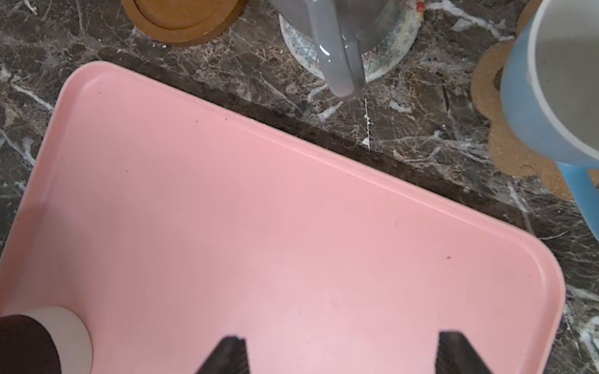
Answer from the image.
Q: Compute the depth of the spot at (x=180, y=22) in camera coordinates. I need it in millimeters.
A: 303 millimeters
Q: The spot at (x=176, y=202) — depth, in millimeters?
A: 316 millimeters
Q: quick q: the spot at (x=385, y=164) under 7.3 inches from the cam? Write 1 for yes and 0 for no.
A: 0
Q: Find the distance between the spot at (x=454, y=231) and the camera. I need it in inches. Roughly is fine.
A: 10 inches
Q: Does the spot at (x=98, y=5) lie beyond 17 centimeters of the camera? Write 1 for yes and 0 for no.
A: 1
